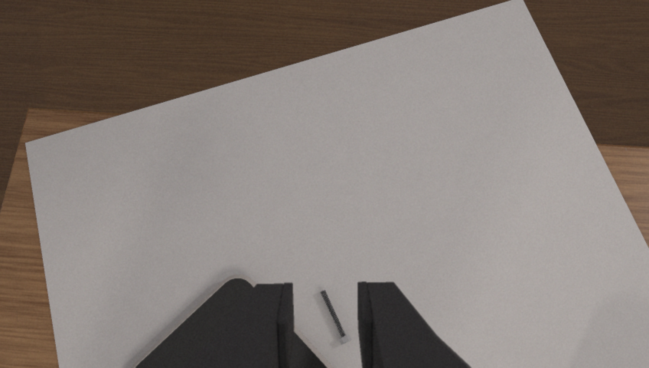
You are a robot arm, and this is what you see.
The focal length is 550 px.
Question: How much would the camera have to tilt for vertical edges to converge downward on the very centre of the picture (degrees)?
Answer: 18 degrees

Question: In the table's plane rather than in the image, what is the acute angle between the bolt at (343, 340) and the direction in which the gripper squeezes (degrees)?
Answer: 65 degrees

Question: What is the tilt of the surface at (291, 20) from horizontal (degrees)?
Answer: 0 degrees

